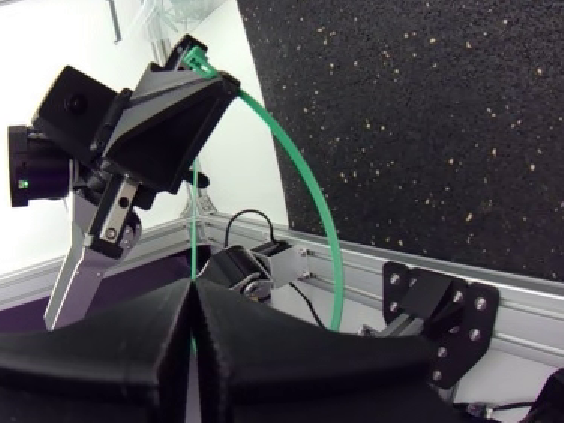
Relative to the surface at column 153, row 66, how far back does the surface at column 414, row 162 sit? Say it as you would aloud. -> Seven inches.
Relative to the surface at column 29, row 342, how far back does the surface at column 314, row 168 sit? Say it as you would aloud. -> Nineteen inches.
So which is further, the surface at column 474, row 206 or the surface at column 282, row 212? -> The surface at column 282, row 212.
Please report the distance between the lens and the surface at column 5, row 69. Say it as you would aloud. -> Twenty-two inches.
